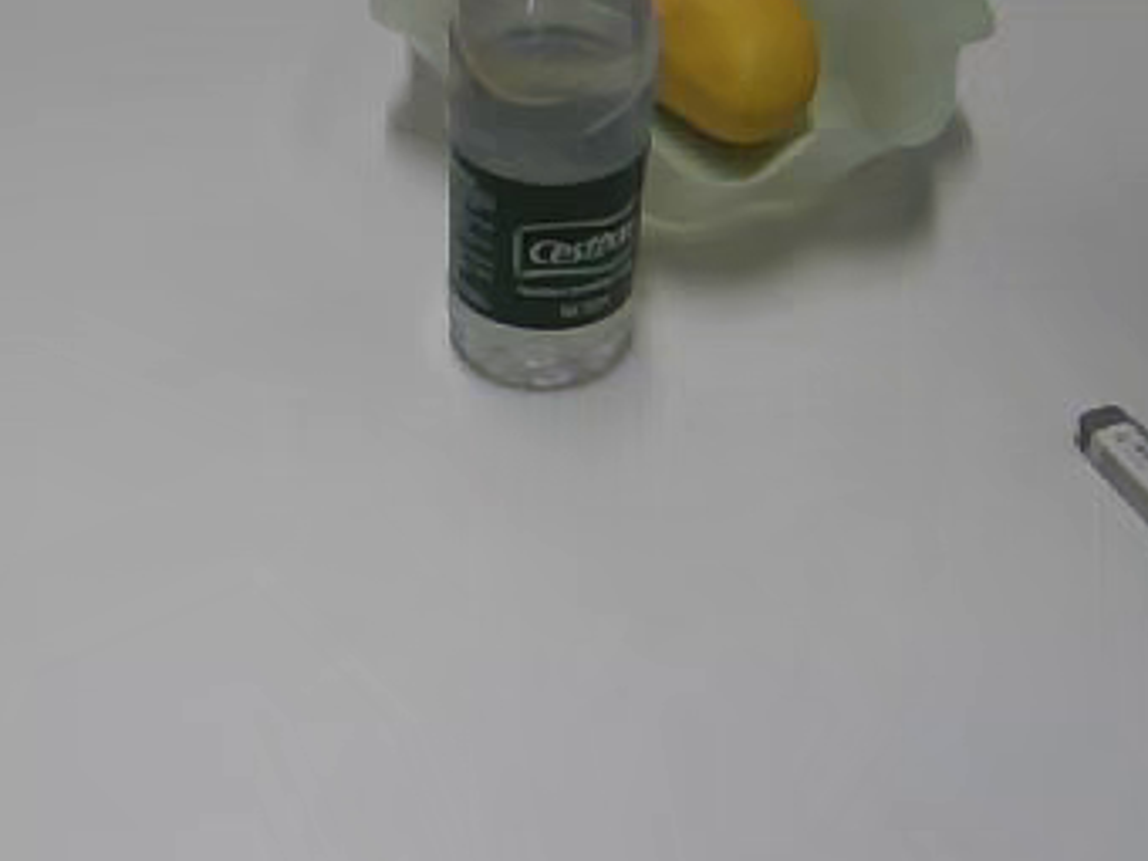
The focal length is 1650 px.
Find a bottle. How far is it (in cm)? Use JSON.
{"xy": [545, 184], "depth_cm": 46.3}
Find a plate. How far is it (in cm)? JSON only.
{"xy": [909, 99], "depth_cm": 57.2}
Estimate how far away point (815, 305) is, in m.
0.550
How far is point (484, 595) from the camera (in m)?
0.461
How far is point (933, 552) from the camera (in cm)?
47.6
